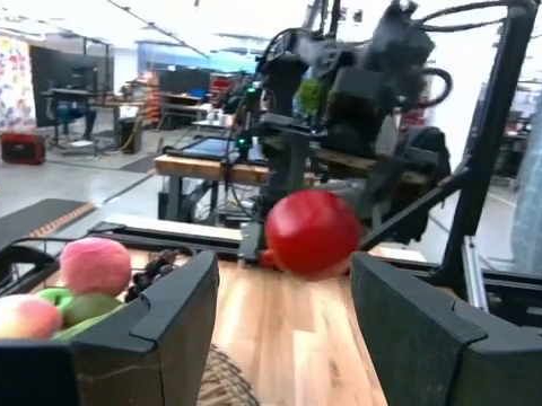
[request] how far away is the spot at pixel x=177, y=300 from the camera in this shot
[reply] 0.07 m
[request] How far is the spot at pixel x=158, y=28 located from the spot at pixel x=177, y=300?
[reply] 5.69 m
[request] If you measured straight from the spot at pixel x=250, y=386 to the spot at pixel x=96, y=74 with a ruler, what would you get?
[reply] 5.58 m
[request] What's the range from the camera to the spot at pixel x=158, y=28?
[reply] 4.98 m
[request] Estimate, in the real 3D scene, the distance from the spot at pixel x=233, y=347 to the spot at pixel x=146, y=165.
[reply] 4.83 m
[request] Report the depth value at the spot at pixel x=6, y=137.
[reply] 4.22 m
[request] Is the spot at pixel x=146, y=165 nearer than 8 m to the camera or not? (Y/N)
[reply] Y
